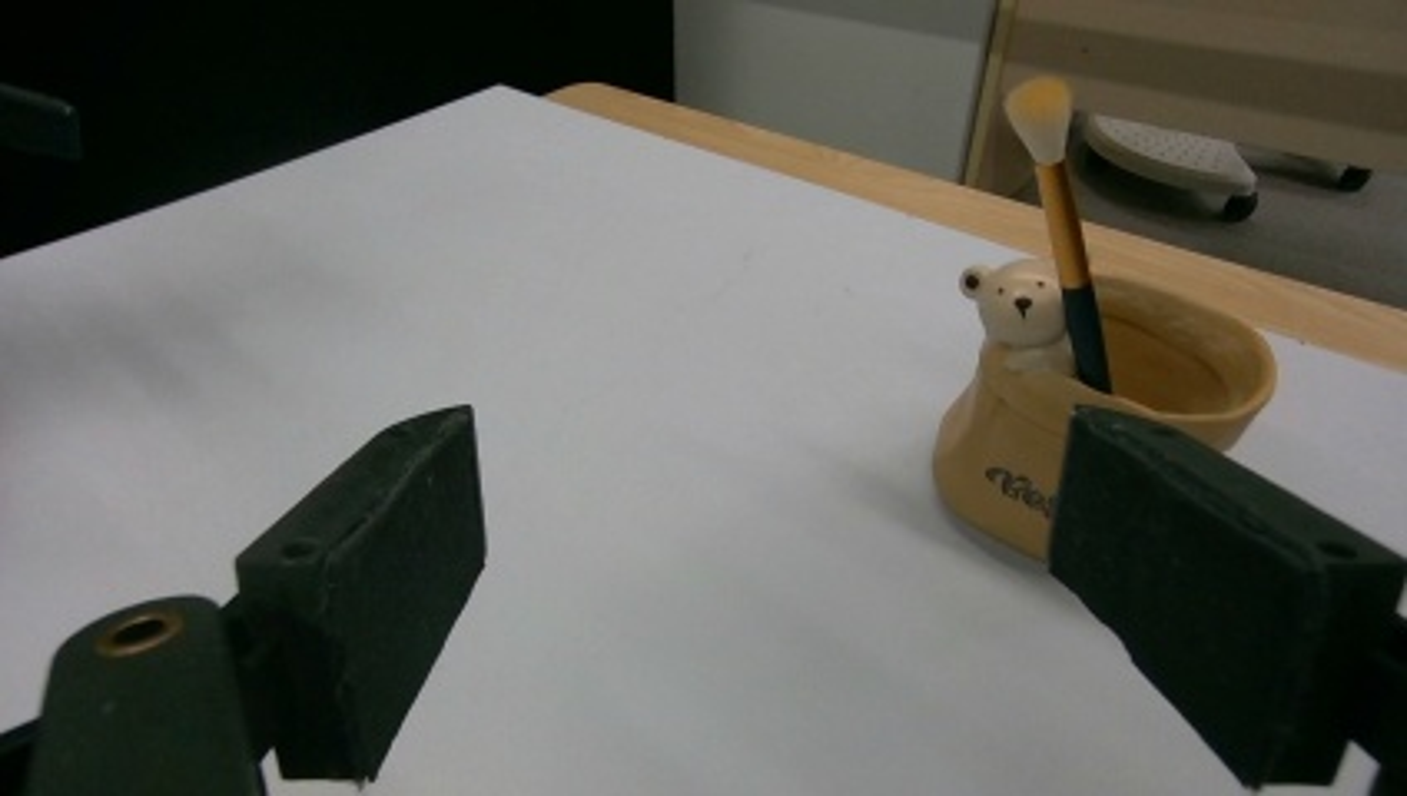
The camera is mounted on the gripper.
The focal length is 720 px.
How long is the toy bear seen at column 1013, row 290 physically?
Roughly 3.0 centimeters at its longest.
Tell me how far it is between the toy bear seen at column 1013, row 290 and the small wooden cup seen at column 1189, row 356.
Roughly 7.9 centimeters in a straight line.
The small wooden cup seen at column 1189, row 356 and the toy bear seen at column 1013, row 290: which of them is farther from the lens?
The small wooden cup sits farther back.
